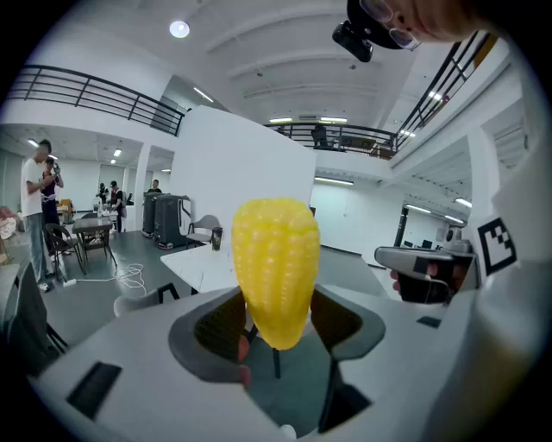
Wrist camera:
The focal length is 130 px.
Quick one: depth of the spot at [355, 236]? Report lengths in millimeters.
3801 mm

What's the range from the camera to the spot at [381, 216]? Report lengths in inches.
137 in

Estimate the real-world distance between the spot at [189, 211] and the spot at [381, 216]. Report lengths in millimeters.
5287 mm

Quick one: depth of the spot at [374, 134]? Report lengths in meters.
3.43 m

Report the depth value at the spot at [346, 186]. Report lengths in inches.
151 in

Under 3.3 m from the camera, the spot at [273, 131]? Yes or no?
Yes

